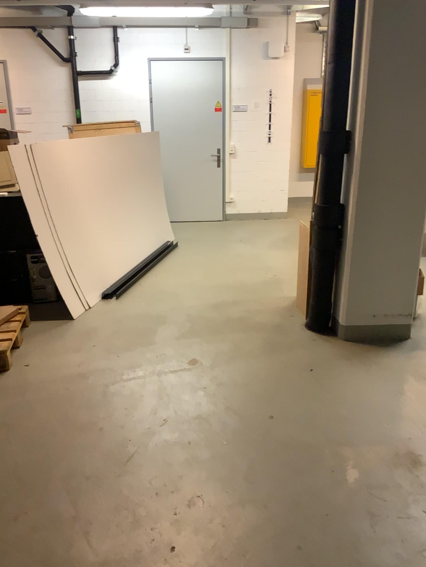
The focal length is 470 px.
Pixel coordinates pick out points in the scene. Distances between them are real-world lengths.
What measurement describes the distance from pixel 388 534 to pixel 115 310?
2.72 meters

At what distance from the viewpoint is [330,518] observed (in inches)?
73.5

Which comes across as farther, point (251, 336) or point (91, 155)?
point (91, 155)

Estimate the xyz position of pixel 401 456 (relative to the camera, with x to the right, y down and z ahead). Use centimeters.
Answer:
(88, 83, 219)

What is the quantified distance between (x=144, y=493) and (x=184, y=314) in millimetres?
1941

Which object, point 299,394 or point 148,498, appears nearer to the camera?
point 148,498

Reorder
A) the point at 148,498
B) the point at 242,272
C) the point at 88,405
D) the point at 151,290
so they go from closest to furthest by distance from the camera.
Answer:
the point at 148,498
the point at 88,405
the point at 151,290
the point at 242,272

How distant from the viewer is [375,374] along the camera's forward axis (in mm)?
2916

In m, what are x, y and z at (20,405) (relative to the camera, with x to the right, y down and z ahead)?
(-1.07, 0.72, 2.65)

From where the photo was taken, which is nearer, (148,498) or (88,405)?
(148,498)

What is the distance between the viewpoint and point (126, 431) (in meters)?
2.42

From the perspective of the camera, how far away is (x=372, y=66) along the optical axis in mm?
2818

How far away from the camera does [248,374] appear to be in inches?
116

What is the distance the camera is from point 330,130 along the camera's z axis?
2943 mm

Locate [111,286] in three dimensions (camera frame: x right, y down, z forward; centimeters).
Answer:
(-95, 8, 445)

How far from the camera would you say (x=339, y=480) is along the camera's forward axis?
2.06 meters

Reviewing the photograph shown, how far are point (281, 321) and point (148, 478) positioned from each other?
1.91 meters

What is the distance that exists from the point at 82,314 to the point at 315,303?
1.87 metres

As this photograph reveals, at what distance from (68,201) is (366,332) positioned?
2668mm

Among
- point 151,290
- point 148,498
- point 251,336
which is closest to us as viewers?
point 148,498

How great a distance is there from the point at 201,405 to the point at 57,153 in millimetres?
2580

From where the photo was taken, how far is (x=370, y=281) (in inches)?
128

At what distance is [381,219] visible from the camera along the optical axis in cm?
311
